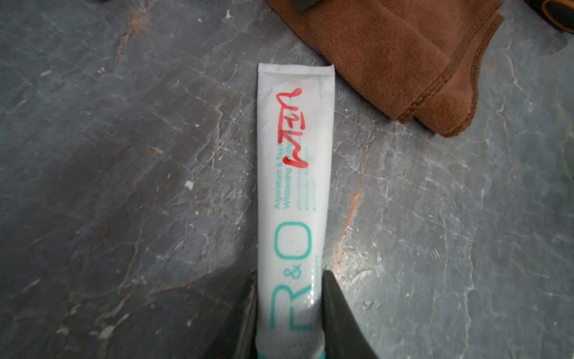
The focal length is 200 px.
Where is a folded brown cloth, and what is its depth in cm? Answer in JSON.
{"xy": [403, 56], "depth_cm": 12.2}
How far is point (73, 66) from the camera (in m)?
0.11
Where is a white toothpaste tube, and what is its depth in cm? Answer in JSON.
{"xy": [293, 186], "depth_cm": 9.6}
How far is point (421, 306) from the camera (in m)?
0.11
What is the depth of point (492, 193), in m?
0.14
